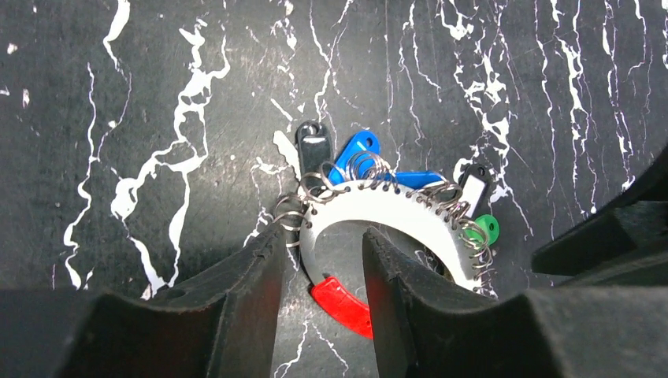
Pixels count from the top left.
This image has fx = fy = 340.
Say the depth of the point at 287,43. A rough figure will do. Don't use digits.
two hundred nine millimetres
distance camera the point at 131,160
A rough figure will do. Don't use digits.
one hundred seventy-four millimetres
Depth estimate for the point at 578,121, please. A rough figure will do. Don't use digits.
three hundred one millimetres
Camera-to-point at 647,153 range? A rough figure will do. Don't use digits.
three hundred thirty-five millimetres
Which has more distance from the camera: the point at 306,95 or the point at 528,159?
the point at 528,159
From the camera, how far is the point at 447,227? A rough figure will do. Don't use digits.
two hundred nineteen millimetres
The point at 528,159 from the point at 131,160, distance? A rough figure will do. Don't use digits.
two hundred eighty-three millimetres
